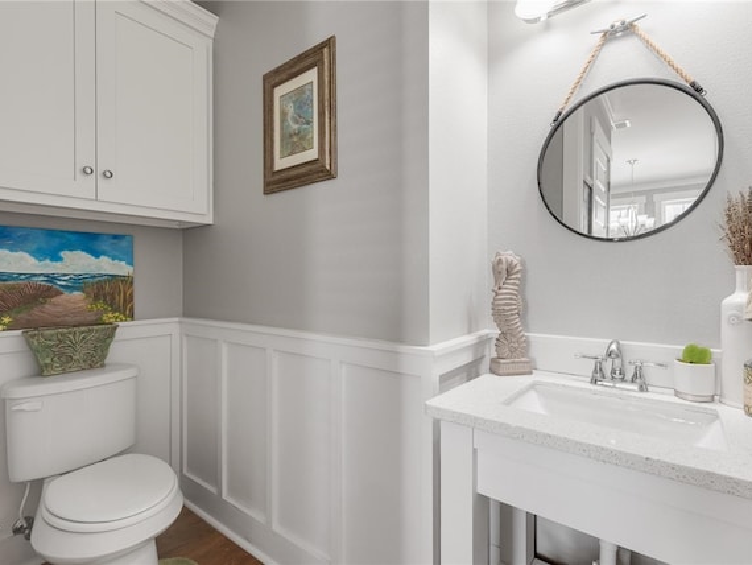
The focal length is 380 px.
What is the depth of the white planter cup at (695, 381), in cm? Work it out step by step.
Endpoints: (673, 381), (716, 381)
Real size ≈ 11.1 cm
Size in the image = 716 - 673 = 43 px
Distance from the camera = focal length × real size / size in the image = 380 × 11.1 / 43 = 98.1 cm
